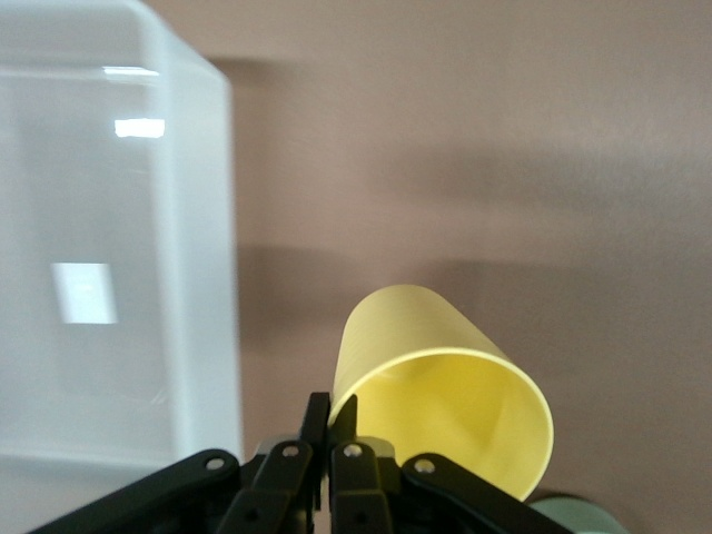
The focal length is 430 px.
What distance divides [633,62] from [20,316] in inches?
17.36

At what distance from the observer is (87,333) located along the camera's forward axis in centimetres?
31.5

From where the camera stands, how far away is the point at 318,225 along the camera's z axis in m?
0.28

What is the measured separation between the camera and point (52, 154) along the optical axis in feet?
0.92

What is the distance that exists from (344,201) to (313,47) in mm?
93

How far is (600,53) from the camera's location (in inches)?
9.66

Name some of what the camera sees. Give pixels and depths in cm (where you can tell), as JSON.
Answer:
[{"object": "clear bin", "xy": [111, 279]}, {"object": "cup", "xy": [445, 402], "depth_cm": 20.4}]

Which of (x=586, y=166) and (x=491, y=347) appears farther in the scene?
(x=586, y=166)

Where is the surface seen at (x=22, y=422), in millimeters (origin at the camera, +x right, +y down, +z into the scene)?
(-268, 120, 340)

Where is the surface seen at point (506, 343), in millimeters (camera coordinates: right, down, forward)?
(101, 49, 296)

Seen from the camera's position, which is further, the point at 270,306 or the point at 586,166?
the point at 270,306

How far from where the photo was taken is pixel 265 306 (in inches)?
11.84

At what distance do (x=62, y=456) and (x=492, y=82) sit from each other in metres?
0.42

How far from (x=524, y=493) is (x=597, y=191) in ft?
0.65

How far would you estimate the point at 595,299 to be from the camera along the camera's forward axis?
28.4 centimetres

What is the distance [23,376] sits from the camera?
329mm

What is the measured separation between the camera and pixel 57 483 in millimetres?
347

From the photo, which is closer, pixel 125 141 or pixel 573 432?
pixel 125 141
